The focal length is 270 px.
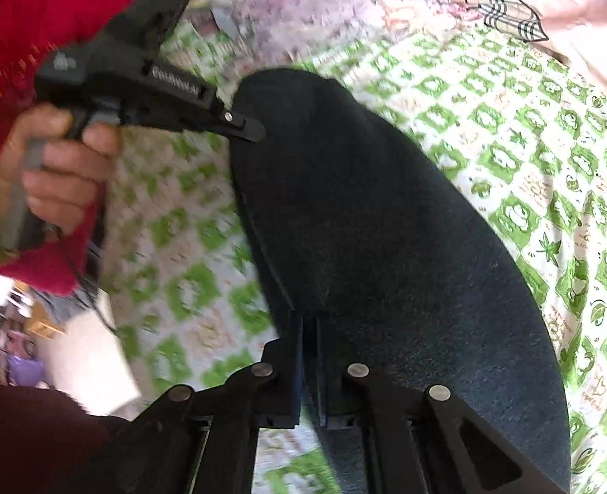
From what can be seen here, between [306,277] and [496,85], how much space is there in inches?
12.86

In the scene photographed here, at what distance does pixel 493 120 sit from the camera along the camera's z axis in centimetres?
20.4

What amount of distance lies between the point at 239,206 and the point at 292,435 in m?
0.175

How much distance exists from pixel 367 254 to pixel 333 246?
0.070 ft

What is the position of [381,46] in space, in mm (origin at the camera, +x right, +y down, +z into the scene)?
(114, -296, 298)

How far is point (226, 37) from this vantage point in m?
0.366

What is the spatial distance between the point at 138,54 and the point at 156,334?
19.7 centimetres

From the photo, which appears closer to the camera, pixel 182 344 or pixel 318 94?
pixel 182 344

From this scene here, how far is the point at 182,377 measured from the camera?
161mm

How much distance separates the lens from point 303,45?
1.014ft

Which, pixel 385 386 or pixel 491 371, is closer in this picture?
pixel 385 386

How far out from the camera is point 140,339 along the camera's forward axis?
18.4 centimetres

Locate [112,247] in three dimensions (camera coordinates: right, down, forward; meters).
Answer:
(-0.219, 0.000, 0.247)

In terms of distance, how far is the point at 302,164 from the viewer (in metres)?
0.197

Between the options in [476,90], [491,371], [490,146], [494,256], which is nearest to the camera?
[491,371]

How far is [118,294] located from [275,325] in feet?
0.567

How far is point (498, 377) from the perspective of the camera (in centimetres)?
9.8

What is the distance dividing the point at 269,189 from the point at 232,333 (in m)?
0.105

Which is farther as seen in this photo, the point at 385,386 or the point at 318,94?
the point at 318,94

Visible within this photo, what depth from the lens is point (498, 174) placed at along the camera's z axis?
18.2 centimetres

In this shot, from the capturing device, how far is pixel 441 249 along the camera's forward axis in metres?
0.137

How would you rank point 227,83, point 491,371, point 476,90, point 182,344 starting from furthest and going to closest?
point 227,83
point 476,90
point 182,344
point 491,371

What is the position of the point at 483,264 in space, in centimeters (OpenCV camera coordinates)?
(10.4, 1.0, 12.8)
